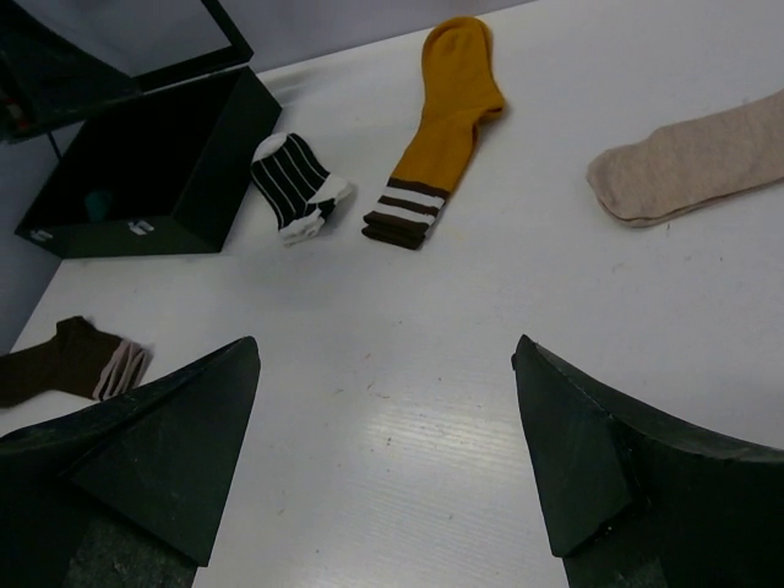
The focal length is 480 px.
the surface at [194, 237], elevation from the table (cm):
3.7
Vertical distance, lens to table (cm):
35.2
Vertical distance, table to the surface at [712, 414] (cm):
0.0
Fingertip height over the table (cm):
22.8
